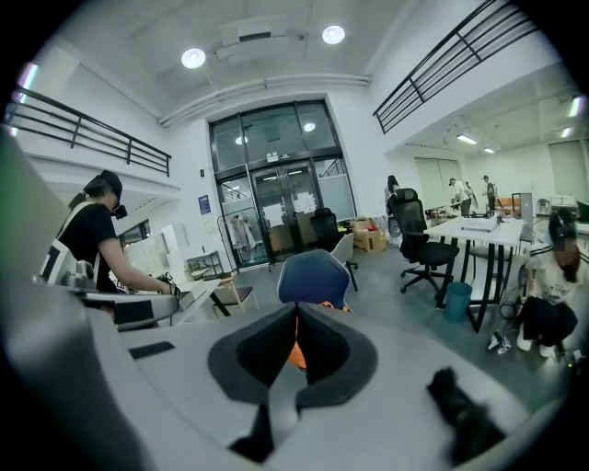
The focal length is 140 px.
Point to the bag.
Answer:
[295, 354]

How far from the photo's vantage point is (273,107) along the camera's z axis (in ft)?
10.477

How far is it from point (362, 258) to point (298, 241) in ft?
5.480

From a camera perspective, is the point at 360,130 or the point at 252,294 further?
the point at 360,130

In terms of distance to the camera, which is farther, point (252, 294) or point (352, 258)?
point (352, 258)

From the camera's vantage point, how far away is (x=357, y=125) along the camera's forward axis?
3.096 meters

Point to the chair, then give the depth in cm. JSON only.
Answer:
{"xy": [313, 275], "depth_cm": 85.1}

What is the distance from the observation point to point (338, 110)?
3.038 meters

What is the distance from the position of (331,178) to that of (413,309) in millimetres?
3430

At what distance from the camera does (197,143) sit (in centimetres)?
286.7

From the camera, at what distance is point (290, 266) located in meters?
0.854

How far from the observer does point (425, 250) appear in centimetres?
118.0

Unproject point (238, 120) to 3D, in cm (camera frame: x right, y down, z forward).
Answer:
(-175.6, -336.3, 319.8)

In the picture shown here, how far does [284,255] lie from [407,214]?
2.936m

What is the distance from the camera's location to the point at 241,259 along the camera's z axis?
12.282 feet

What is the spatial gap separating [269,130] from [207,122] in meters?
1.893

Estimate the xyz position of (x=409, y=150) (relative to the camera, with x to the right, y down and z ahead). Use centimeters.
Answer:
(338.0, -264.6, 323.0)

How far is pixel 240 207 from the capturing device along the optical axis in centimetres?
349.8

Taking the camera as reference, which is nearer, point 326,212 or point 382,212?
point 326,212
